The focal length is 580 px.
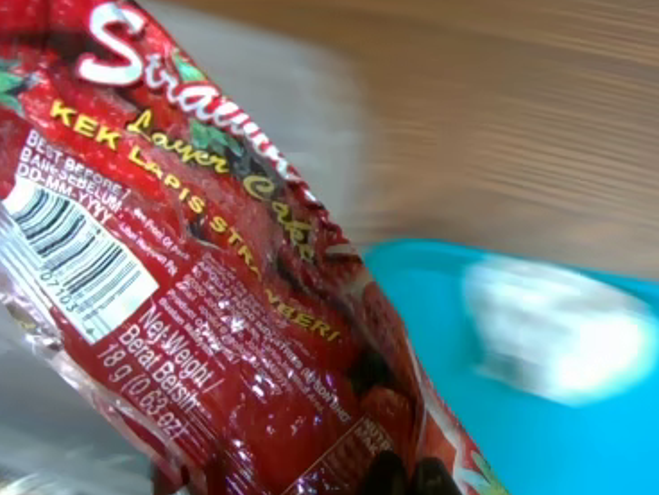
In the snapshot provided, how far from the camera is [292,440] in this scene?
0.111 m

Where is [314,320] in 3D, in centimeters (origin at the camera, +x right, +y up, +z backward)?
(-0.3, -1.4, -11.3)

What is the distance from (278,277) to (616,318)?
23.2 centimetres

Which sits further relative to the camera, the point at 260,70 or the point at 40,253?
the point at 260,70

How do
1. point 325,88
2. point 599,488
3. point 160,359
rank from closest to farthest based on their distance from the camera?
1. point 160,359
2. point 599,488
3. point 325,88

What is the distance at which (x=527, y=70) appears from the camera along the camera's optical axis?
1.041 ft

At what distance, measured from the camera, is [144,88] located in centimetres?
12.1

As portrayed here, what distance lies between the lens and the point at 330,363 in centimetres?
11.1

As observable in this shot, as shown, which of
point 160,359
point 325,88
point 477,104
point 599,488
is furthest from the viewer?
point 325,88

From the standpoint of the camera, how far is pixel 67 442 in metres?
0.339

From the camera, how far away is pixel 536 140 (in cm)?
31.1

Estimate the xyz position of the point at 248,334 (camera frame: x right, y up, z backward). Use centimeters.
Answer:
(-1.5, -1.7, -11.6)

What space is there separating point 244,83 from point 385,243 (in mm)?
127

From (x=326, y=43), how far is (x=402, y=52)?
45 millimetres

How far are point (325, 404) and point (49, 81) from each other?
0.273ft

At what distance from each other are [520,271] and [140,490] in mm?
238

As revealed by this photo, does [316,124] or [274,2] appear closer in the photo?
[316,124]

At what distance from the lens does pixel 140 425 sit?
0.389 ft

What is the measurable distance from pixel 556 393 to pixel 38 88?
0.849 ft

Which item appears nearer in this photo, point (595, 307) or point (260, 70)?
point (595, 307)

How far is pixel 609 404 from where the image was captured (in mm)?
278

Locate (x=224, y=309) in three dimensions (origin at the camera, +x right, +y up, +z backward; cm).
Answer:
(-2.0, -1.2, -11.8)

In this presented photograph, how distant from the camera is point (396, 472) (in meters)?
0.083
